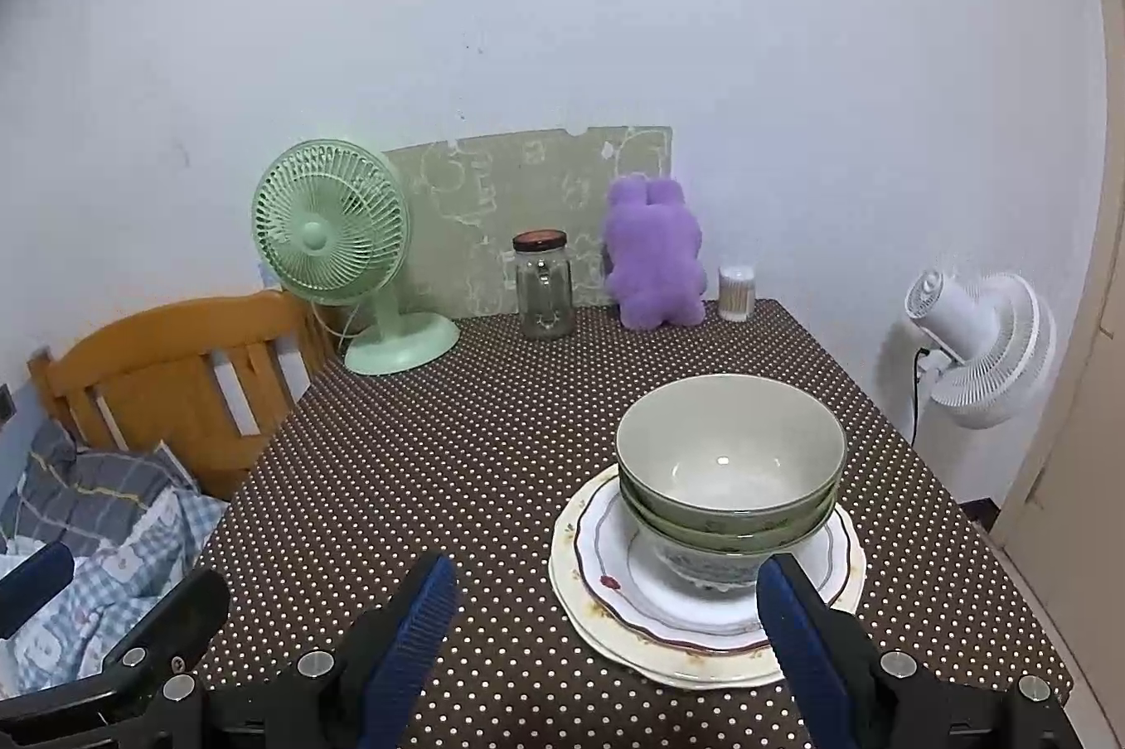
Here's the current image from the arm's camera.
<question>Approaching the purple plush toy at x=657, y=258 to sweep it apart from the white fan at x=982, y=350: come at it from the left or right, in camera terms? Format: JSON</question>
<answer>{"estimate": "right"}</answer>
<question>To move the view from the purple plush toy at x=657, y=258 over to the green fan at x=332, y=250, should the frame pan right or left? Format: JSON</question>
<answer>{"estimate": "left"}</answer>
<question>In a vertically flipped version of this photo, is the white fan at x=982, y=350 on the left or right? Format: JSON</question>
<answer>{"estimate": "right"}</answer>
